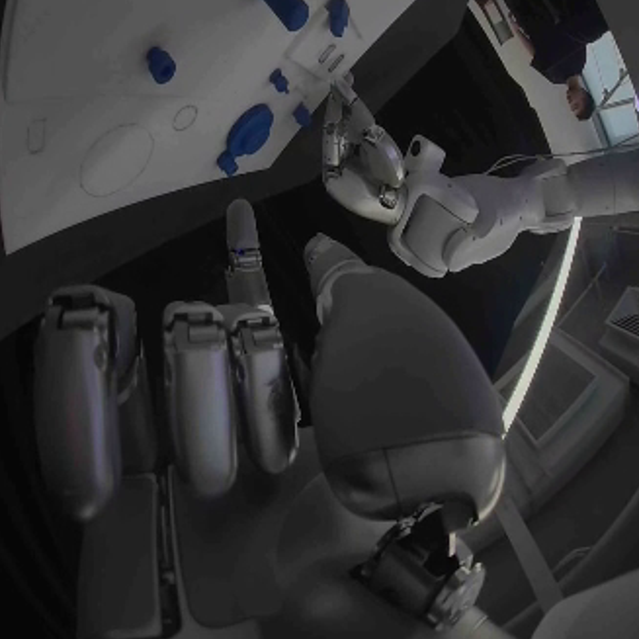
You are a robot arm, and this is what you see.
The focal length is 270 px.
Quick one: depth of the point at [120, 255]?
It's about 249 millimetres away.

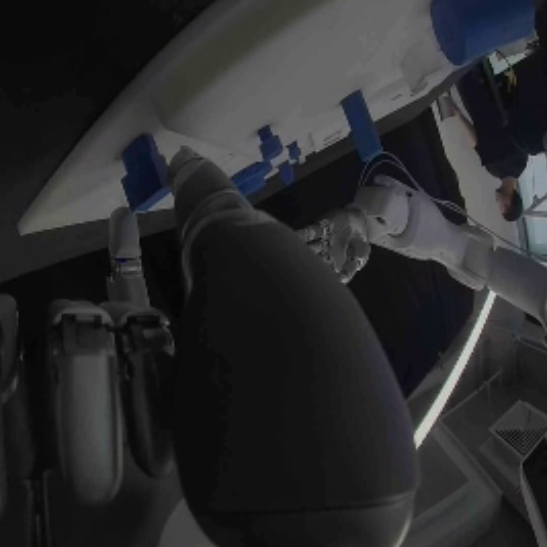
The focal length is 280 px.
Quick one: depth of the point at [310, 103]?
It's about 151 millimetres away.

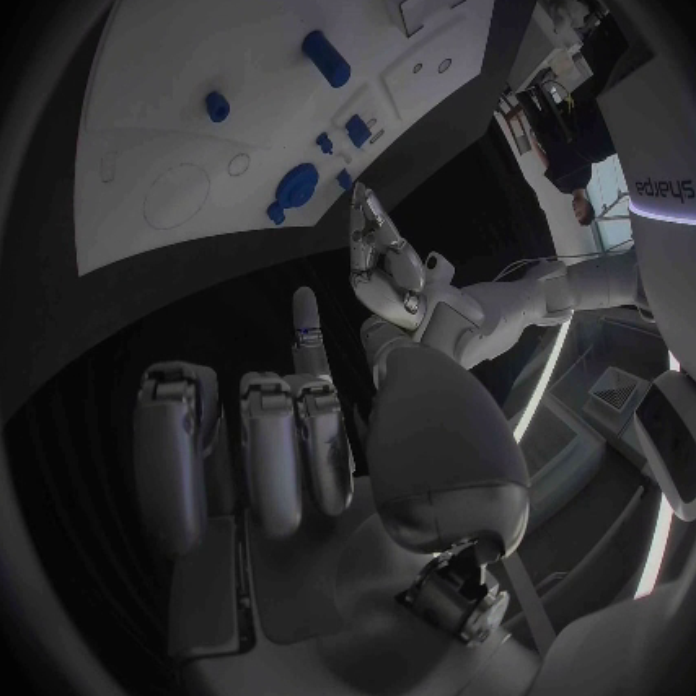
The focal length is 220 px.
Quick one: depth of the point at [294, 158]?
It's about 213 millimetres away.

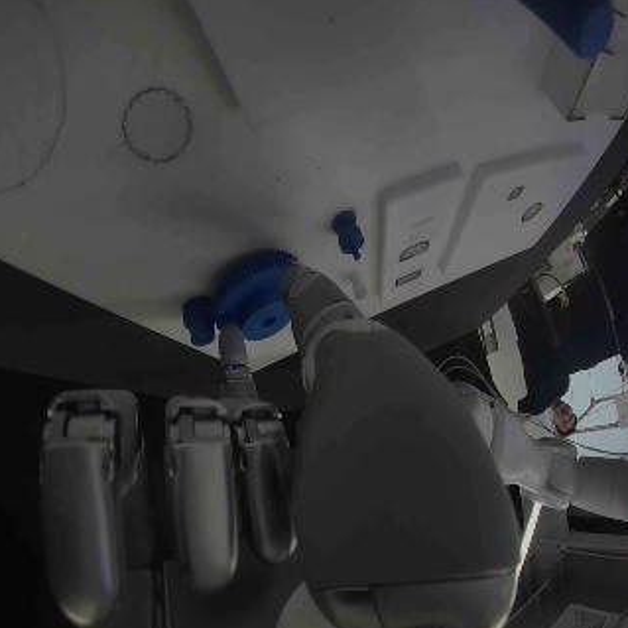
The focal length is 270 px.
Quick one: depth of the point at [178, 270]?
It's about 131 millimetres away.

